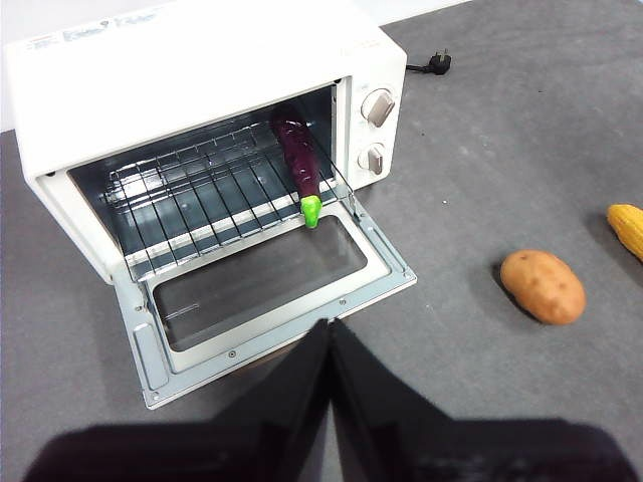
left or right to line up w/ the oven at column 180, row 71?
left
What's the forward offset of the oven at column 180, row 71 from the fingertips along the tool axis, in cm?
36.1 cm
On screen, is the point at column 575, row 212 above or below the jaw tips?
above
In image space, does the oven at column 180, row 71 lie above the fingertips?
yes
